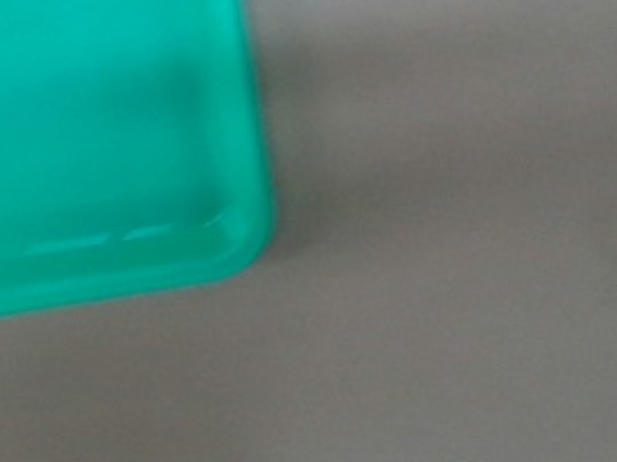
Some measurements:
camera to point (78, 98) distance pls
461 millimeters
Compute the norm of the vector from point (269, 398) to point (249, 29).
227 millimeters
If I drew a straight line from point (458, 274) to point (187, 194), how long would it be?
169 millimeters
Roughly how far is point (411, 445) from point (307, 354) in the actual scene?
95 millimeters
